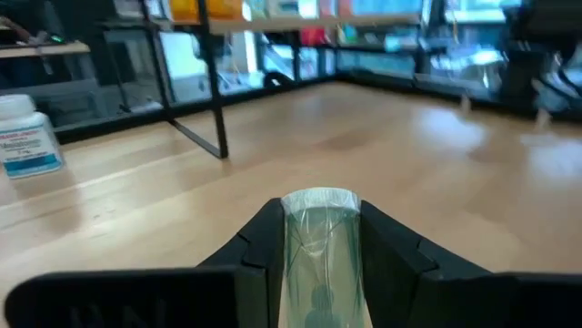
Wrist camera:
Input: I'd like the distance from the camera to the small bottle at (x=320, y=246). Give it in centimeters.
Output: 8.4
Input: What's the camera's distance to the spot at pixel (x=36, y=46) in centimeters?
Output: 229.2
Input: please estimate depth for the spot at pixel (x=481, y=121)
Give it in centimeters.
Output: 43.9
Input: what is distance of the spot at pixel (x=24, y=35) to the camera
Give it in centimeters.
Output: 236.0
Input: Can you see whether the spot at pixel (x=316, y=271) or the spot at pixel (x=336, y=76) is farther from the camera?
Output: spot at pixel (x=336, y=76)
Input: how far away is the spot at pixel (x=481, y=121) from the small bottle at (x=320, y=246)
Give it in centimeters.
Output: 45.8
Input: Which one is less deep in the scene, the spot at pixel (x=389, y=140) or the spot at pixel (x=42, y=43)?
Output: spot at pixel (x=389, y=140)
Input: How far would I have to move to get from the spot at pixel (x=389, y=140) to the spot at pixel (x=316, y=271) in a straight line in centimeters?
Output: 33.3
